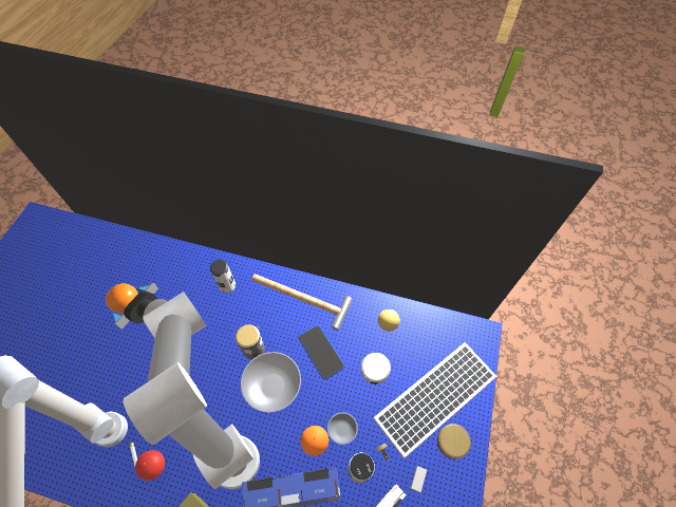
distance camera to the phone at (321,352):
135 centimetres.
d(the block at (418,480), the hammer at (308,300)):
58 centimetres.
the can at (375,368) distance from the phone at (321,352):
17 centimetres.
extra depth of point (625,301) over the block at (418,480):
117 centimetres.
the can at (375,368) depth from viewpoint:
130 centimetres.
